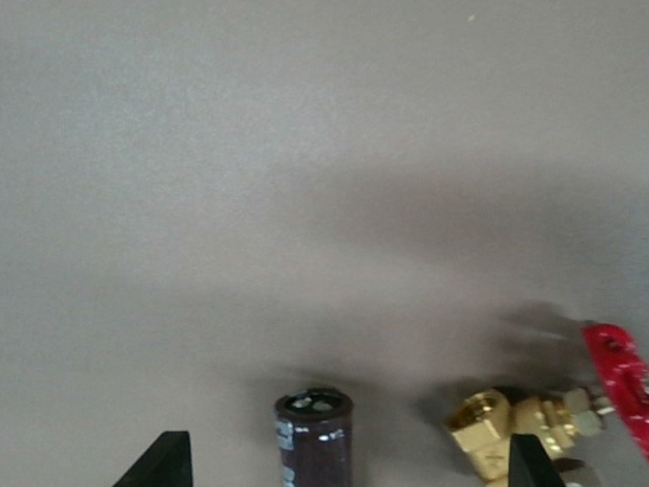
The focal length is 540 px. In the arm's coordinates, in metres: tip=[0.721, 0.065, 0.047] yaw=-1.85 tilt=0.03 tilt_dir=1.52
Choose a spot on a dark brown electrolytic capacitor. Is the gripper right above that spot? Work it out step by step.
Dark brown electrolytic capacitor: pixel (313, 419)
Spot straight below the gripper: (362, 403)
Offset right in the picture ≈ -0.015 m
Offset up in the picture ≈ 0.005 m, after correcting for the viewing angle (in raw pixels, the point is below the landing spot)
Picture right, in the arm's axes = (cos(yaw), sin(yaw)) = (cos(-1.85), sin(-1.85)) = (-0.276, -0.961)
Picture up, in the arm's axes = (-sin(yaw), cos(yaw)) = (0.961, -0.276)
Move = offset right × picture right + offset up × picture up = -0.015 × (-0.276, -0.961) + 0.005 × (0.961, -0.276) = (0.009, 0.013) m
New position = tip + move = (0.721, 0.065) + (0.009, 0.013) = (0.730, 0.078) m
Distance to move = √(0.009² + 0.013²) = 0.016 m
Lined up (within 0.02 m)? 0.016 < 0.02, so yes
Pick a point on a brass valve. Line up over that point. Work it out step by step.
Brass valve: pixel (482, 426)
Spot straight below the gripper: (362, 403)
Offset right in the picture ≈ 0.045 m
Offset up in the picture ≈ 0.000 m
Picture right, in the arm's axes = (cos(yaw), sin(yaw)) = (cos(-1.85), sin(-1.85)) = (-0.276, -0.961)
Picture up, in the arm's axes = (-sin(yaw), cos(yaw)) = (0.961, -0.276)
Move = offset right × picture right + offset up × picture up = 0.045 × (-0.276, -0.961) + 0.000 × (0.961, -0.276) = (-0.012, -0.043) m
New position = tip + move = (0.721, 0.065) + (-0.012, -0.043) = (0.709, 0.022) m
Distance to move = √((-0.012)² + (-0.043)²) = 0.045 m
Lined up before the move (within 0.02 m)? 0.045 ≥ 0.02, so no
